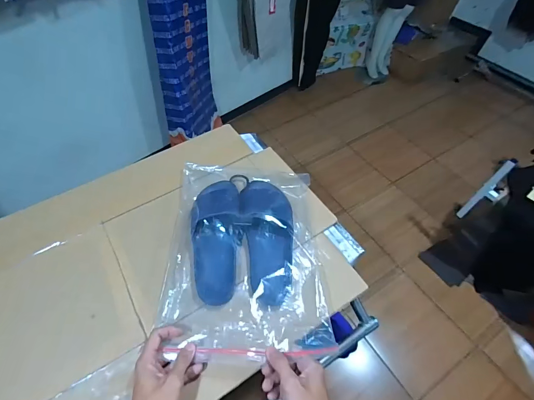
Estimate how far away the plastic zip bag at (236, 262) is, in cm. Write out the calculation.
Edge pixels: (247, 168), (247, 360)
Real size: about 36.5 cm
Size in pixels = 360 - 168 = 192 px
Focal length: about 310 px
Distance from the camera = focal length * real size / size in pixels = 310 * 36.5 / 192 = 58.9 cm
